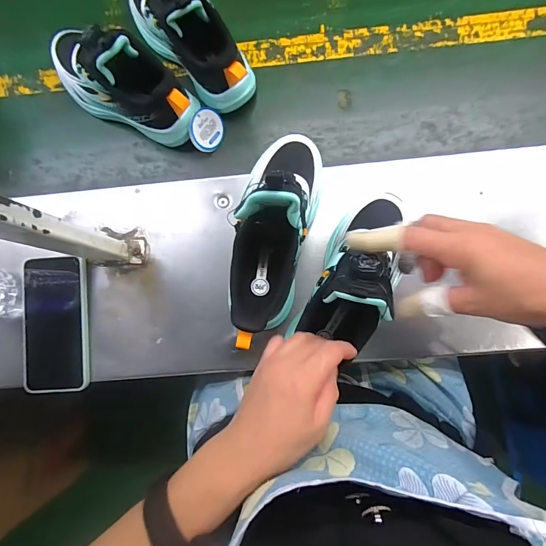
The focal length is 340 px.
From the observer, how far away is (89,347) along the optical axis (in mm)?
414

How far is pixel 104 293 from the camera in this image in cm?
42.0

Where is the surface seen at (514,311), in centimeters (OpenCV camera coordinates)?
(16.3, 2.6, 23.1)

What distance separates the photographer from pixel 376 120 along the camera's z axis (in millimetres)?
441

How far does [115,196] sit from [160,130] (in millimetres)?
99

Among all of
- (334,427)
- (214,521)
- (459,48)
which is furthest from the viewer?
(459,48)

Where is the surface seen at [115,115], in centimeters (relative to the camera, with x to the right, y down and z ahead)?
(-19.8, -19.8, 43.2)

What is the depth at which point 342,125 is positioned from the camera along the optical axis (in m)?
0.445

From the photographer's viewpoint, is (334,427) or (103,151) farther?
(103,151)

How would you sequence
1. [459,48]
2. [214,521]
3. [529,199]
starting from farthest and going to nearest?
[459,48], [529,199], [214,521]

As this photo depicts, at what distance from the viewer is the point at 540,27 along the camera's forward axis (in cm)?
43.6

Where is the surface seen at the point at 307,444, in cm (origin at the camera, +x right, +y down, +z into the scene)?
(2.7, 13.0, 26.0)

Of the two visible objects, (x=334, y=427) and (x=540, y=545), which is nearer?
(x=540, y=545)

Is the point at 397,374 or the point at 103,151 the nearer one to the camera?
the point at 397,374

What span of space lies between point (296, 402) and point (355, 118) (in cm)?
36.0

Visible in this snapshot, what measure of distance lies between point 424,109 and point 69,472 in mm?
1158

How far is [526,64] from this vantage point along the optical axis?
0.433 meters

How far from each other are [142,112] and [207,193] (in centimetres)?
11.5

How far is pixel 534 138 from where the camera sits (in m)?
0.425

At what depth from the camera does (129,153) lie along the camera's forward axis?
0.460m

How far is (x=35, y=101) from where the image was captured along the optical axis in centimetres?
47.5

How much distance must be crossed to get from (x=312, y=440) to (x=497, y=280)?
0.174 meters

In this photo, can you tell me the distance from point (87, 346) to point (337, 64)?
0.476m
